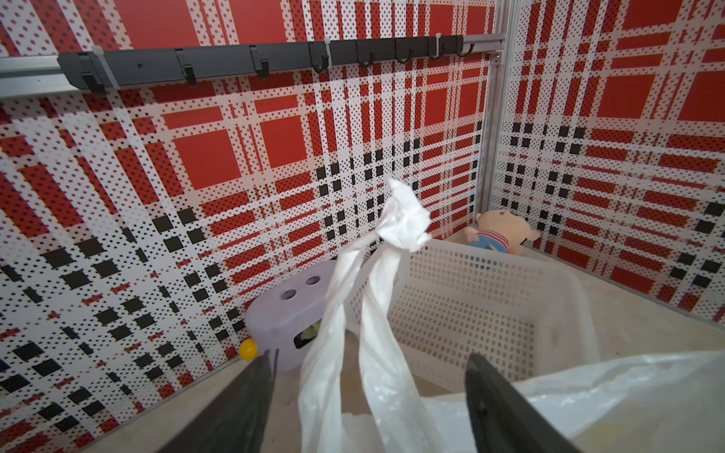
finger-to-yellow ball gap	40.7 centimetres.
